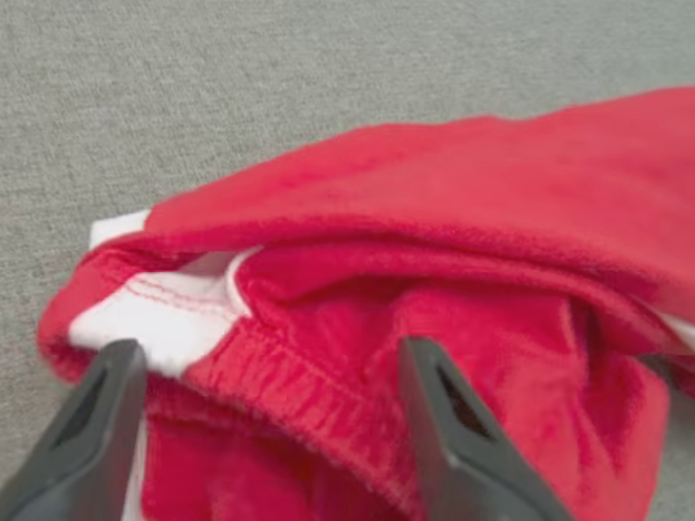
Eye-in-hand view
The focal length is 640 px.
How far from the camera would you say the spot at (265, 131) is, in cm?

The camera is 20.6 cm from the spot at (265, 131).

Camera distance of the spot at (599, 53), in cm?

That's 31.3 cm.

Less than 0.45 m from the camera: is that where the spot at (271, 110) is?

Yes

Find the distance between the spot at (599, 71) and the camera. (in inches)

Close to 11.9 in.

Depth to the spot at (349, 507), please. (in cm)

11.5 cm, roughly.

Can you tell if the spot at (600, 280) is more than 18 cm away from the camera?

No

